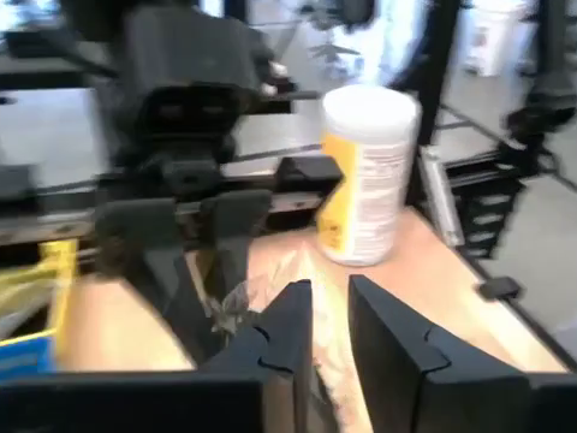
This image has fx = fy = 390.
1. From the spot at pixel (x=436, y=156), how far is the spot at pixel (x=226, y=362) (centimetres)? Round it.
58 cm
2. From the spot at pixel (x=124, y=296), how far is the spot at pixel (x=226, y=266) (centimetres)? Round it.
37 cm
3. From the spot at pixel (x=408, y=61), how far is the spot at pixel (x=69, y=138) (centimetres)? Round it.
269 cm
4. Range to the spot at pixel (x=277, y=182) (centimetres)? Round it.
21 cm
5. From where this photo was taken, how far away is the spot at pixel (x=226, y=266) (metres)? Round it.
0.17 m
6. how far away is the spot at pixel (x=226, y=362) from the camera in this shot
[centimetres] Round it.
6 cm
